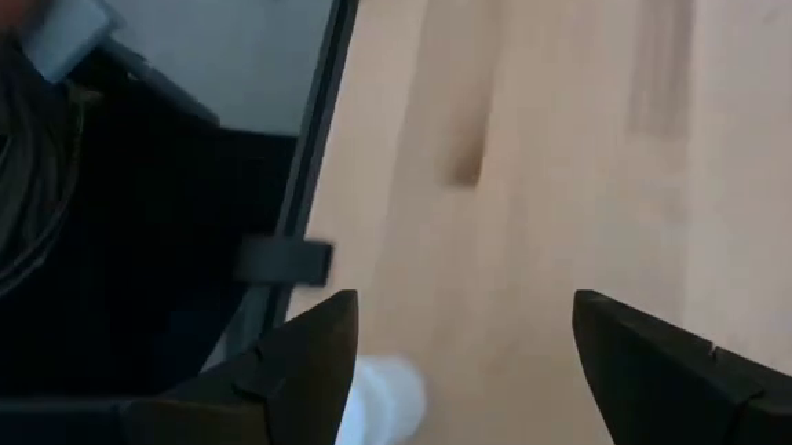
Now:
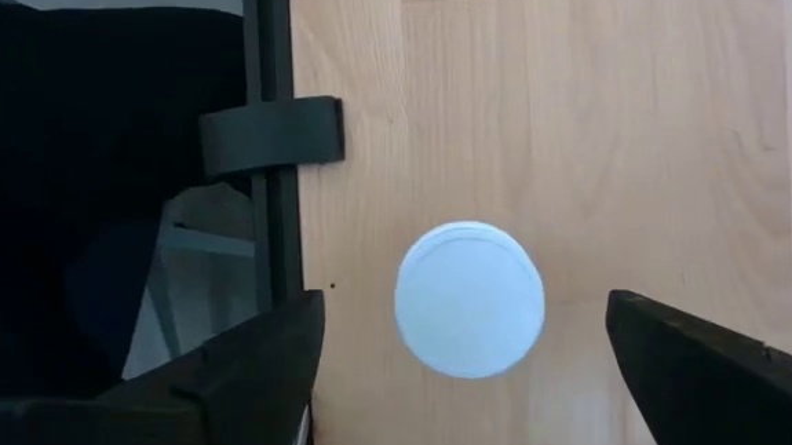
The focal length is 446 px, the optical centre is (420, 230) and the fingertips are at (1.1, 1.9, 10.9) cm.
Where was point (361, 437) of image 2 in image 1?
out of view
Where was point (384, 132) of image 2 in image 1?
[359, 269]
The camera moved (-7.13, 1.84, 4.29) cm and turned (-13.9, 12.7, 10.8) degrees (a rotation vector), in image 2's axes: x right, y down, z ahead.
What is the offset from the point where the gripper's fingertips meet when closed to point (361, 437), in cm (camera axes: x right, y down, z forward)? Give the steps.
Match in image 1: out of view, so can't triangulate
Depth: about 19.7 cm
Right of the camera = (x - centre x) * depth / focal length = (361 - 420) * 19.7 / 446 = -2.6 cm
Down from the camera = (y - centre y) * depth / focal length = (437 - 230) * 19.7 / 446 = 9.1 cm
From the fingertips = (right, down, depth) - fingertips = (-2.6, 9.1, 19.7) - (1.1, 1.9, 10.9) = (-3.7, 7.2, 8.8) cm
Would the fingertips close on that exact spot? no
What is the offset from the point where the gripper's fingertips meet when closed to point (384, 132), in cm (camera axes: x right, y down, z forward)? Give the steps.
Match in image 1: (359, 269)
Lens distortion: small
With the camera's turn undone = (359, 269) rotated by (13.9, -12.7, -10.8) degrees = (251, 181)
Shift in x = 251 - 384 = -133 px
Pixels from centre = 251 - 420 = -169 px
Depth = (focal length * move right - pixels from centre * move ahead) / shift = (446 * (-7.13) - (-169) * 4.29) / (-133) = (-3179.98 - (-725.01)) / (-133) = -2454.97 / (-133) = 18.5 cm
Right of the camera = (x - centre x) * depth / focal length = (384 - 420) * 18.5 / 446 = -1.5 cm
Down from the camera = (y - centre y) * depth / focal length = (132 - 230) * 18.5 / 446 = -4.1 cm
From the fingertips = (right, down, depth) - fingertips = (-1.5, -4.1, 18.5) - (1.1, 1.9, 10.9) = (-2.6, -6.0, 7.6) cm
Would the fingertips close on that exact spot? no
